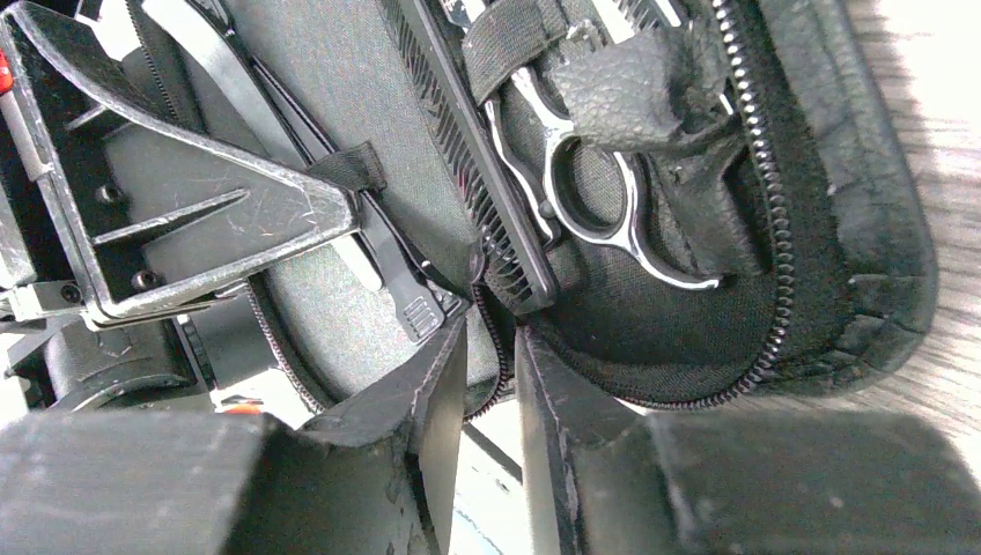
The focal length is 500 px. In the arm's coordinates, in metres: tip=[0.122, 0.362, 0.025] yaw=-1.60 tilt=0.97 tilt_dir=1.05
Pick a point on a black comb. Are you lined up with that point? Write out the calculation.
Black comb: at (519, 276)
Where the gripper would land, going straight down: (483, 335)
Gap right in the picture ≈ 0.012 m
Gap up in the picture ≈ 0.025 m
Picture right, in the arm's axes = (cos(yaw), sin(yaw)) = (cos(-1.60), sin(-1.60)) = (-0.029, -1.000)
Picture up, in the arm's axes = (-sin(yaw), cos(yaw)) = (1.000, -0.029)
Move = gap right × picture right + gap up × picture up = 0.012 × (-0.029, -1.000) + 0.025 × (1.000, -0.029) = (0.025, -0.013) m
Target = tip + move = (0.122, 0.362) + (0.025, -0.013) = (0.147, 0.349) m
Length of the move = √(0.025² + (-0.013)²) = 0.028 m
Lined up (within 0.02 m)? 0.028 ≥ 0.02, so no
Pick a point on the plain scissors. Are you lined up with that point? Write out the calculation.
Plain scissors: at (625, 236)
Where the gripper would land, going straight down: (483, 335)
Gap right in the picture ≈ 0.046 m
Gap up in the picture ≈ 0.048 m
Picture right, in the arm's axes = (cos(yaw), sin(yaw)) = (cos(-1.60), sin(-1.60)) = (-0.029, -1.000)
Picture up, in the arm's axes = (-sin(yaw), cos(yaw)) = (1.000, -0.029)
Move = gap right × picture right + gap up × picture up = 0.046 × (-0.029, -1.000) + 0.048 × (1.000, -0.029) = (0.047, -0.047) m
Target = tip + move = (0.122, 0.362) + (0.047, -0.047) = (0.169, 0.315) m
Length of the move = √(0.047² + (-0.047)²) = 0.066 m
Lined up (within 0.02 m)? 0.066 ≥ 0.02, so no
